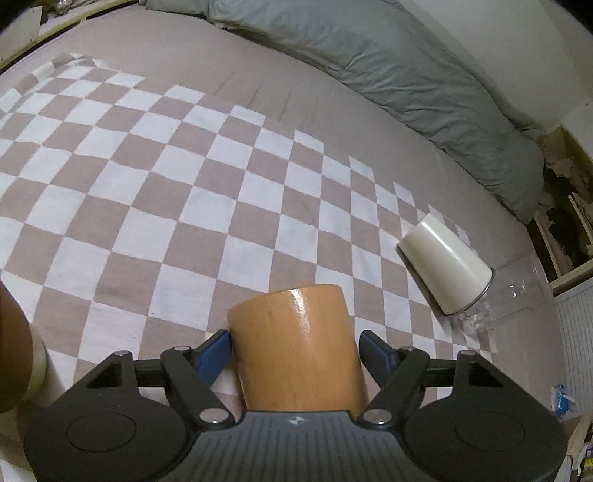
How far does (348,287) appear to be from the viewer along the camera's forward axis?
0.825 ft

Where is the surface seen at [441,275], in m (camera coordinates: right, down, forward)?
(0.158, 0.004, 0.276)

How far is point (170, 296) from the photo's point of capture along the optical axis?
0.17 m

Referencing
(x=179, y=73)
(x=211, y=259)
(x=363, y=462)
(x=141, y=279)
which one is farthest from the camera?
(x=179, y=73)

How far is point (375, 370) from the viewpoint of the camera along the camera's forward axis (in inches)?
5.06

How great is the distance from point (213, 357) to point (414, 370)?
0.297ft

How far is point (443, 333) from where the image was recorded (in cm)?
29.8

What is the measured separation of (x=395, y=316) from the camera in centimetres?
26.8

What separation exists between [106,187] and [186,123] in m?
0.11

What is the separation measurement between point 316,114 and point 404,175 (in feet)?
0.82

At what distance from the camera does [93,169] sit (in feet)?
0.56

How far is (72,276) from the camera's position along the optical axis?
0.14 m

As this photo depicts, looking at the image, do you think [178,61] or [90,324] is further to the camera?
[178,61]

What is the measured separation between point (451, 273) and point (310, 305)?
0.688ft

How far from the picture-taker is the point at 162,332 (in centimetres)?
16.1

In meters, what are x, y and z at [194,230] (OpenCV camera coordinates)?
(-0.079, -0.031, 0.201)

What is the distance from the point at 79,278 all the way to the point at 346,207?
0.26 m

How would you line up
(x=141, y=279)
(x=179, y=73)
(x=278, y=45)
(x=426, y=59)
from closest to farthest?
(x=141, y=279) < (x=179, y=73) < (x=278, y=45) < (x=426, y=59)

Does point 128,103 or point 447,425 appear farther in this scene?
point 128,103

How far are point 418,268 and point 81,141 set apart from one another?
0.38 m

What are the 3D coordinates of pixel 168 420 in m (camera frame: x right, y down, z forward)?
(-0.032, 0.037, 0.056)

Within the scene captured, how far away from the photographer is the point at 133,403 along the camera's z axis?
59mm
